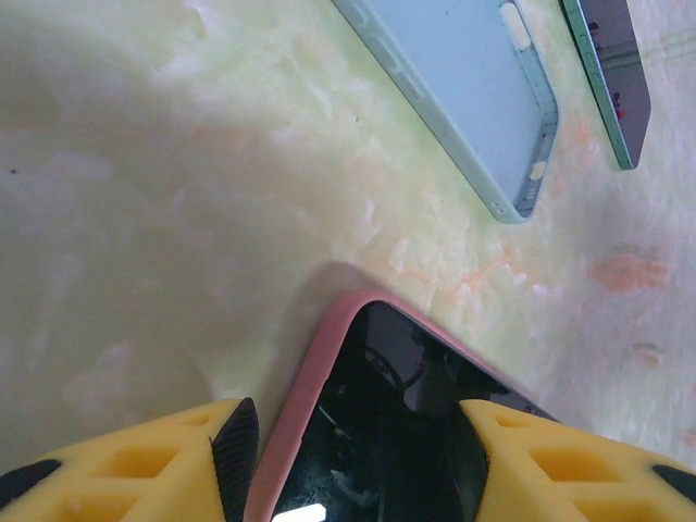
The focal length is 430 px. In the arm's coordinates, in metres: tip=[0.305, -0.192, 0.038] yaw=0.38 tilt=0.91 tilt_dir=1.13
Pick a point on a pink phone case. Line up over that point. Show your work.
Pink phone case: pixel (310, 381)
Where the gripper would land: (315, 383)
Error right in the image: about 0.001 m
Error up in the image: about 0.000 m
Image right, in the arm's axes = (cos(yaw), sin(yaw)) = (cos(0.38), sin(0.38)) = (0.929, 0.371)
Image up, in the arm's axes = (-sin(yaw), cos(yaw)) = (-0.371, 0.929)
Move = error right * image right + error up * image up = 0.001 * (0.929, 0.371) + 0.000 * (-0.371, 0.929) = (0.001, 0.000) m
New position = tip + move = (0.305, -0.192) + (0.001, 0.000) = (0.306, -0.192) m
Length of the move = sqrt(0.001^2 + 0.000^2) = 0.001 m
Lined up before the move (within 0.02 m)? 0.001 < 0.02, so yes
